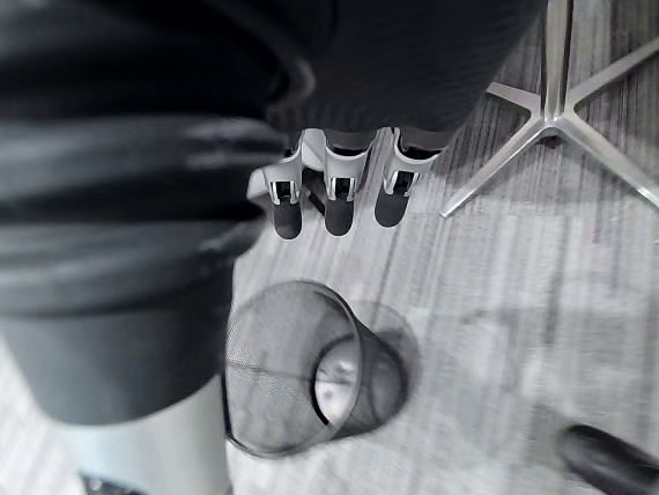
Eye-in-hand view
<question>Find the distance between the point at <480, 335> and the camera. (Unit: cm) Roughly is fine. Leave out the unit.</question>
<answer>57</answer>
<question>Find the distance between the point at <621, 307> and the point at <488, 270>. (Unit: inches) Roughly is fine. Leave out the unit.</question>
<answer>7</answer>
